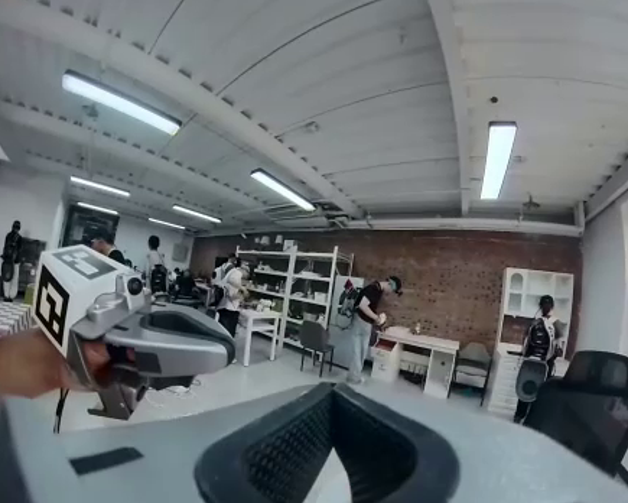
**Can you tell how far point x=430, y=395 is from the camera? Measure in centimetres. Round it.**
approximately 241 cm

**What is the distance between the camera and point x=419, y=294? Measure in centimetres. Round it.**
approximately 336 cm

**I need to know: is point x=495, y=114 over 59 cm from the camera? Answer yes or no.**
yes

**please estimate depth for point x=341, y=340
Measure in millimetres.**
approximately 3431 mm

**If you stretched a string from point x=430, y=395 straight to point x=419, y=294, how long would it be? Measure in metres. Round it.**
approximately 1.63 m

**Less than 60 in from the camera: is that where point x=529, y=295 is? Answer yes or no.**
no

